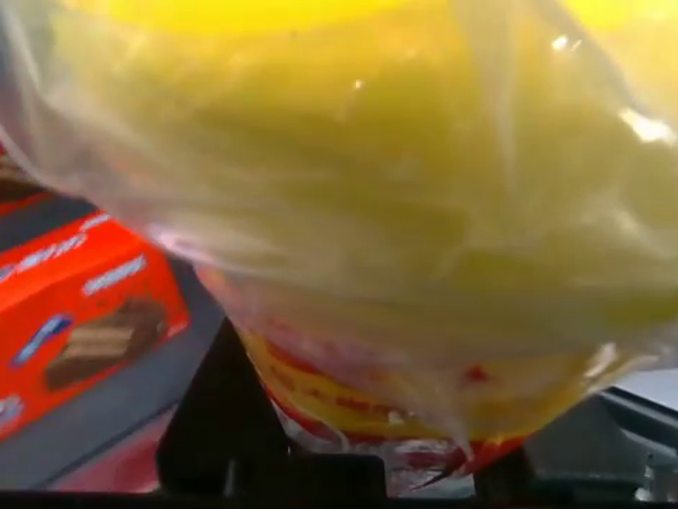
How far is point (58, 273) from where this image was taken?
0.822 ft

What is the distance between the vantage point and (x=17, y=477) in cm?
26.5

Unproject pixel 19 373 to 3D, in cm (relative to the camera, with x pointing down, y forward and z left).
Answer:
(6.9, 26.6, 18.4)

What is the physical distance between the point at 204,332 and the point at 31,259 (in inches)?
4.93

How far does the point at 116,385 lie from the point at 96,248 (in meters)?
0.103

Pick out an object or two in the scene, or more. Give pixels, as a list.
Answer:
- can (447, 212)

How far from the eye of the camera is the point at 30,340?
0.259 meters

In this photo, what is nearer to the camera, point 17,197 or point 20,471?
point 20,471

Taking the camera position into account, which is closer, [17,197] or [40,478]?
[40,478]

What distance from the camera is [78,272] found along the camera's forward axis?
255 millimetres

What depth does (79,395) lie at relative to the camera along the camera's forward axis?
0.304 meters

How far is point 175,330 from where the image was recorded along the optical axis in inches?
13.22

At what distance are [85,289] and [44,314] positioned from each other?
2.4cm

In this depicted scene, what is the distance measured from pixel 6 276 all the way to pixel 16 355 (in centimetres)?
4.8

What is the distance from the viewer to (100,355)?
0.303 metres

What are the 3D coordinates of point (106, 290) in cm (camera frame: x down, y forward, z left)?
(2.1, 27.5, 13.7)

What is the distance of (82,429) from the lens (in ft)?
0.941
